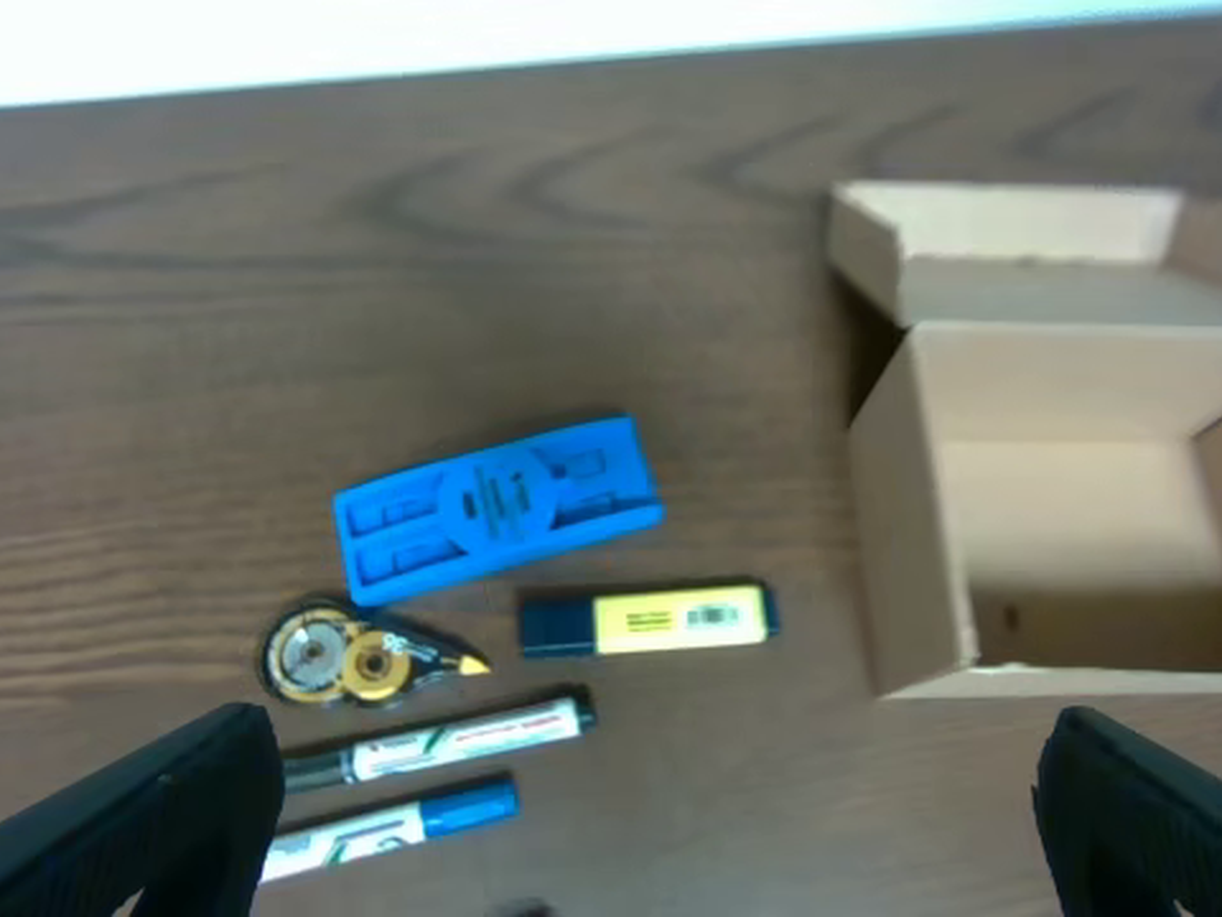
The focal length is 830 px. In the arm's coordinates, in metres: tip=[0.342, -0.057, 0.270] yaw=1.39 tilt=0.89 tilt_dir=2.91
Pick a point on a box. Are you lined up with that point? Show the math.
Box: pixel (1146, 520)
Spot straight below the gripper: (603, 814)
Gap right in the image: about 0.271 m
Gap up in the image: about 0.138 m
Image right, in the arm's axes = (cos(yaw), sin(yaw)) = (cos(1.39), sin(1.39)) = (0.180, 0.984)
Image up, in the arm's axes = (-sin(yaw), cos(yaw)) = (-0.984, 0.180)
Move = gap right * image right + gap up * image up = 0.271 * (0.180, 0.984) + 0.138 * (-0.984, 0.180) = (-0.087, 0.292) m
Goal = tip + move = (0.342, -0.057) + (-0.087, 0.292) = (0.255, 0.235) m
Length of the move = sqrt((-0.087)^2 + 0.292^2) = 0.305 m
Lined up (within 0.02 m)? 0.305 >= 0.02, so no
